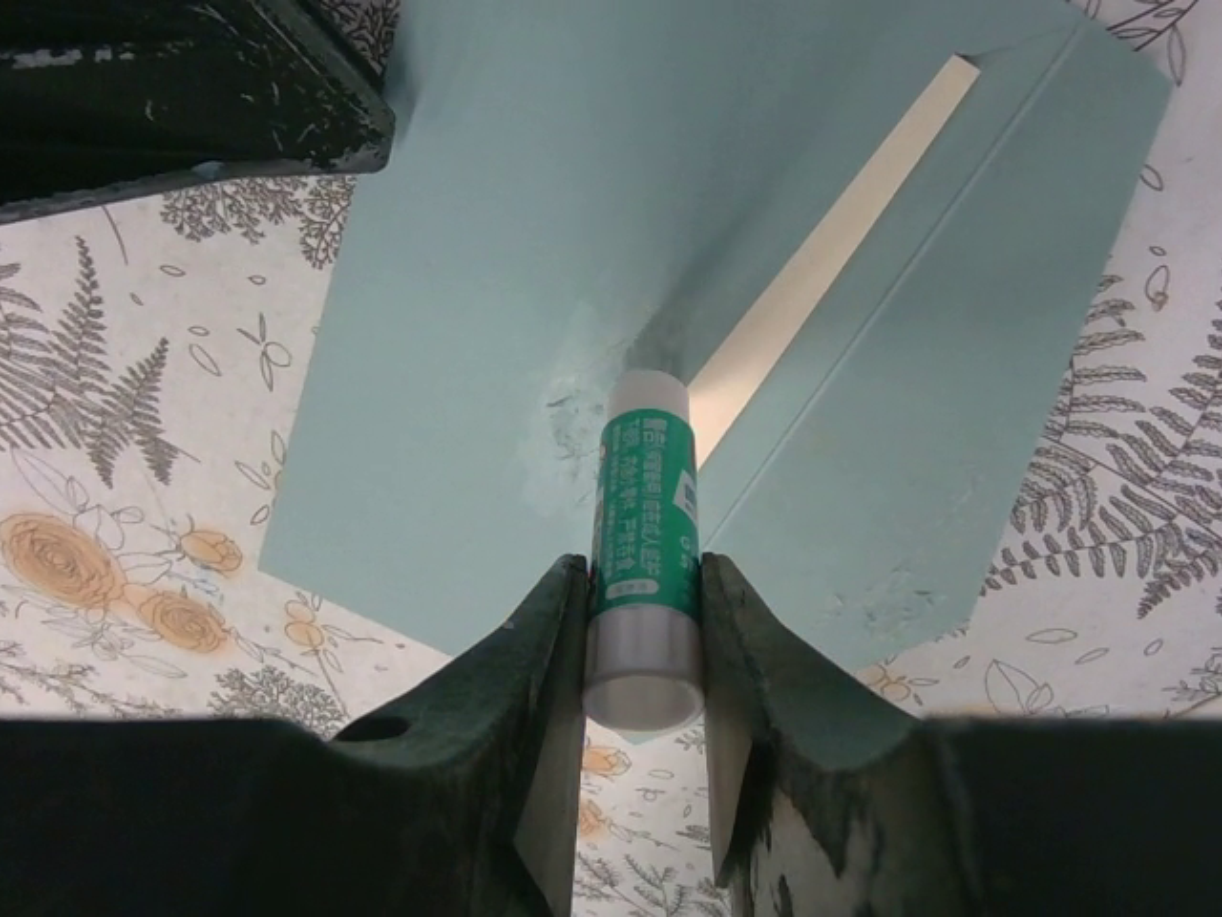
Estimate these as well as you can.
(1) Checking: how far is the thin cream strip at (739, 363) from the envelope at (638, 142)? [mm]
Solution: 52 mm or so.
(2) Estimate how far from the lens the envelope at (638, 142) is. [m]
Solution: The depth is 0.162 m.
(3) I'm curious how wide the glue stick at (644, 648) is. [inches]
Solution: 0.7 in
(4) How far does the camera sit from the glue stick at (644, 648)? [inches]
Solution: I'd estimate 4.9 in.
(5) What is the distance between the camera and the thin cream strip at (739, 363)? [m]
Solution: Close to 0.186 m.
